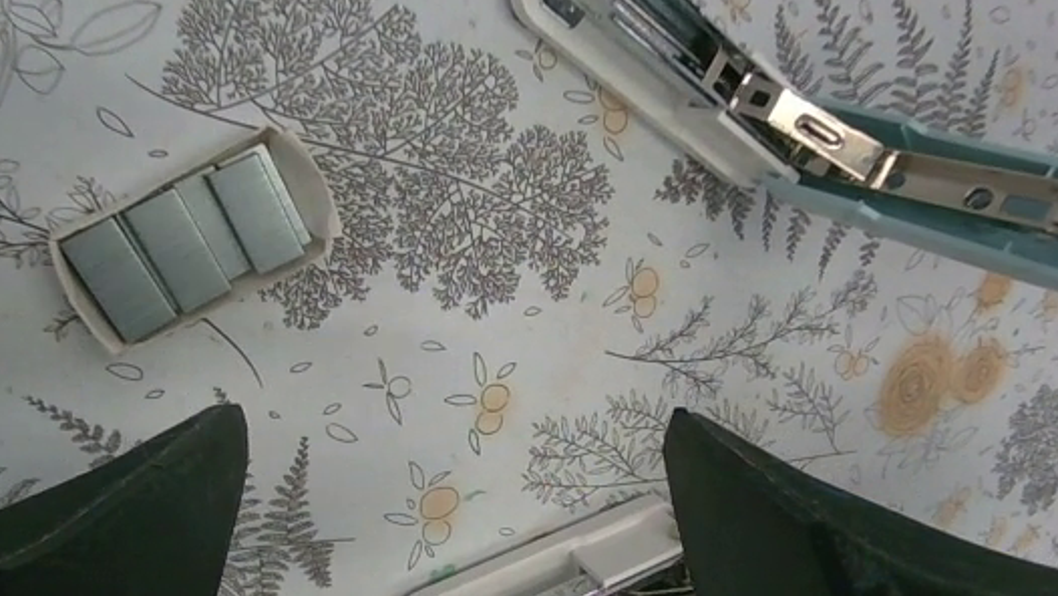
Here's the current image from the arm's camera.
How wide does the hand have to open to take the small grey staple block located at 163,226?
13 millimeters
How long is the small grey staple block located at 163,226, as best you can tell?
26 millimeters
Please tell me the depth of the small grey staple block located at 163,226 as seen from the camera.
177 millimeters
